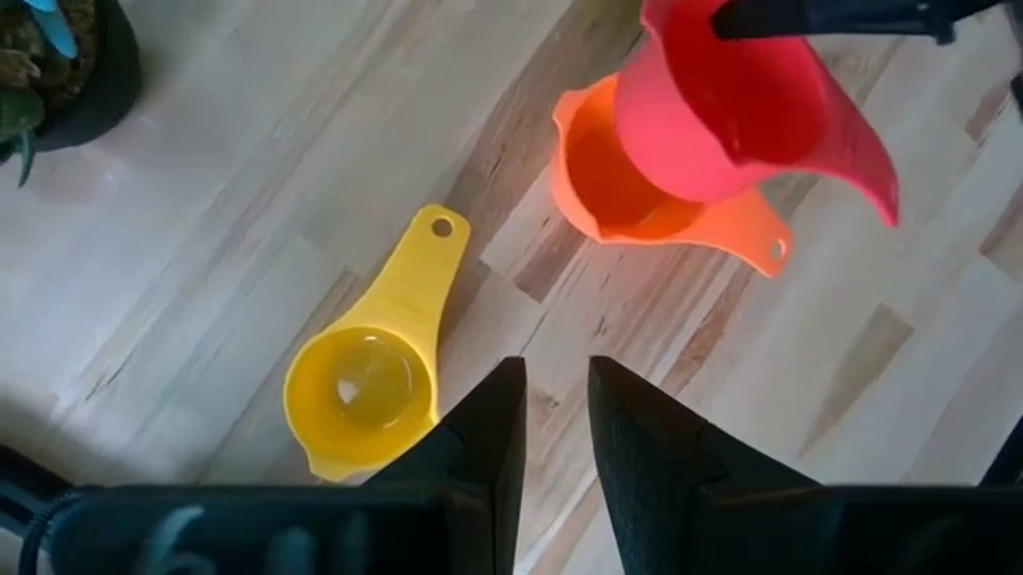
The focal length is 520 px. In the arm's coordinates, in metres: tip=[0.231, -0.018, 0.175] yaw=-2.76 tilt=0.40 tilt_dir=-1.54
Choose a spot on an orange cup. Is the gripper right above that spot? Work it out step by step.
Orange cup: pixel (609, 200)
Where the gripper would land: (486, 334)
Gap right in the picture ≈ 0.065 m
Gap up in the picture ≈ 0.073 m
Picture right, in the arm's axes = (cos(yaw), sin(yaw)) = (cos(-2.76), sin(-2.76)) = (-0.928, -0.372)
Picture up, in the arm's axes = (-sin(yaw), cos(yaw)) = (0.372, -0.928)
Move = gap right × picture right + gap up × picture up = 0.065 × (-0.928, -0.372) + 0.073 × (0.372, -0.928) = (-0.033, -0.092) m
New position = tip + move = (0.231, -0.018) + (-0.033, -0.092) = (0.198, -0.110) m
Length of the move = √((-0.033)² + (-0.092)²) = 0.098 m
Lined up (within 0.02 m)? 0.098 ≥ 0.02, so no
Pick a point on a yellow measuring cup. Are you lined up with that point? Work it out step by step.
Yellow measuring cup: pixel (360, 385)
Where the gripper would land: (486, 334)
Gap right in the picture ≈ -0.069 m
Gap up in the picture ≈ -0.027 m
Picture right, in the arm's axes = (cos(yaw), sin(yaw)) = (cos(-2.76), sin(-2.76)) = (-0.928, -0.372)
Picture up, in the arm's axes = (-sin(yaw), cos(yaw)) = (0.372, -0.928)
Move = gap right × picture right + gap up × picture up = -0.069 × (-0.928, -0.372) + (-0.027) × (0.372, -0.928) = (0.054, 0.051) m
New position = tip + move = (0.231, -0.018) + (0.054, 0.051) = (0.285, 0.033) m
Length of the move = √(0.054² + 0.051²) = 0.074 m
Lined up (within 0.02 m)? 0.074 ≥ 0.02, so no
